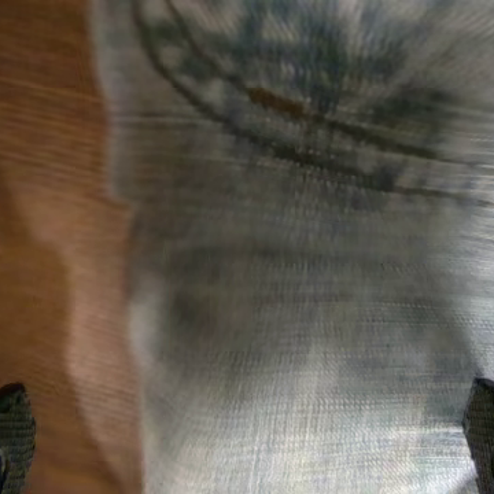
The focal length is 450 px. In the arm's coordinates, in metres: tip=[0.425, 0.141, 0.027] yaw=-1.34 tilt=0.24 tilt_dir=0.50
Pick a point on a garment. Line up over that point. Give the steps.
Garment: pixel (398, 163)
Where the gripper would land: (256, 339)
Offset right in the image ≈ 0.036 m
Offset up in the image ≈ 0.050 m
Image right, in the arm's axes = (cos(yaw), sin(yaw)) = (cos(-1.34), sin(-1.34)) = (0.229, -0.973)
Image up, in the arm's axes = (-sin(yaw), cos(yaw)) = (0.973, 0.229)
Move = offset right · image right + offset up · image up = 0.036 · (0.229, -0.973) + 0.050 · (0.973, 0.229) = (0.057, -0.024) m
New position = tip + move = (0.425, 0.141) + (0.057, -0.024) = (0.482, 0.117) m
Distance to move = √(0.057² + (-0.024)²) = 0.062 m
Already lined up (within 0.02 m)? 0.062 ≥ 0.02, so no
